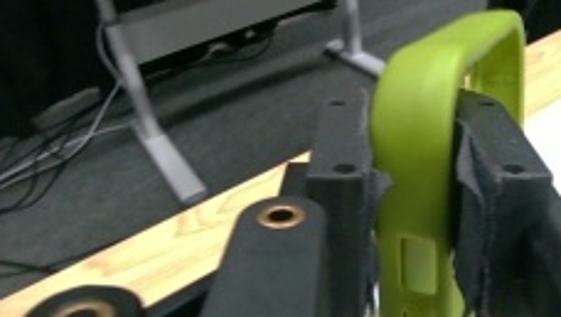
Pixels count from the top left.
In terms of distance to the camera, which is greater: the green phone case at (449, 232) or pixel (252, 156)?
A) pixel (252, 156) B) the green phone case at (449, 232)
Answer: A) pixel (252, 156)
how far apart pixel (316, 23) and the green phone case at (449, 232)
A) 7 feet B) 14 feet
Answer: A) 7 feet
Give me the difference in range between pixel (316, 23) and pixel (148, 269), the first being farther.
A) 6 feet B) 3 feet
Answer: A) 6 feet
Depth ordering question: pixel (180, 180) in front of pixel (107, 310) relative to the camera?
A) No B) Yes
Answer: A) No
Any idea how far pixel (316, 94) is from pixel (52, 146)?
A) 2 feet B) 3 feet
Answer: B) 3 feet
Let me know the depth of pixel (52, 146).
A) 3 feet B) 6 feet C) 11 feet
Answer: B) 6 feet
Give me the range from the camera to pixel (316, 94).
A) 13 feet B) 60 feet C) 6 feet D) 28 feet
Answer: C) 6 feet
